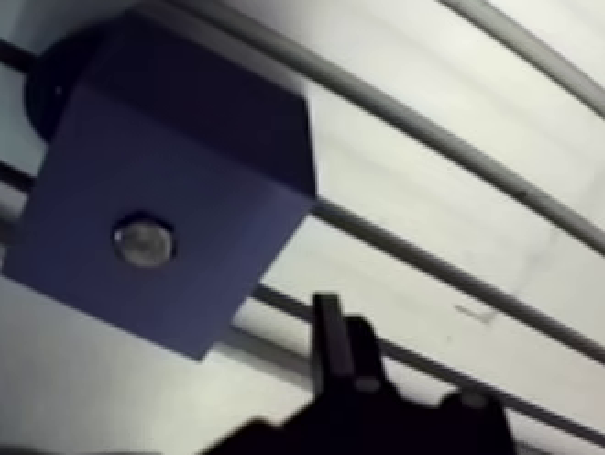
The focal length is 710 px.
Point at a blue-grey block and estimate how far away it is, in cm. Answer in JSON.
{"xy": [178, 147], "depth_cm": 19.1}
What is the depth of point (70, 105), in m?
0.183
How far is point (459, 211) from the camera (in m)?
0.282
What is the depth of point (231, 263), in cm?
21.2
